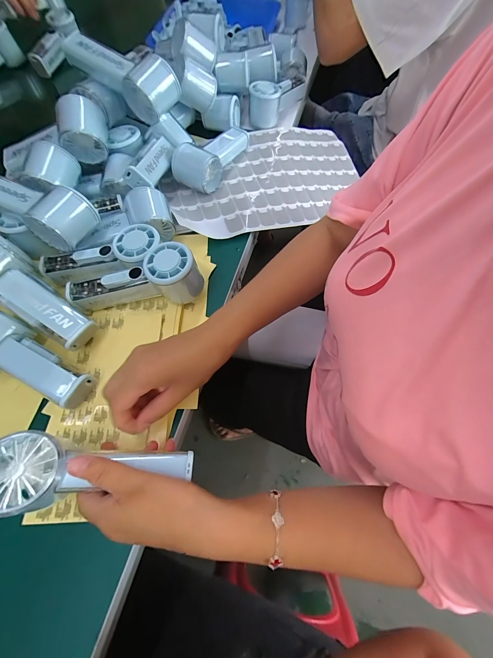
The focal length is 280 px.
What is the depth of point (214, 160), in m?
0.430
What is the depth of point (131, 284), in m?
0.320
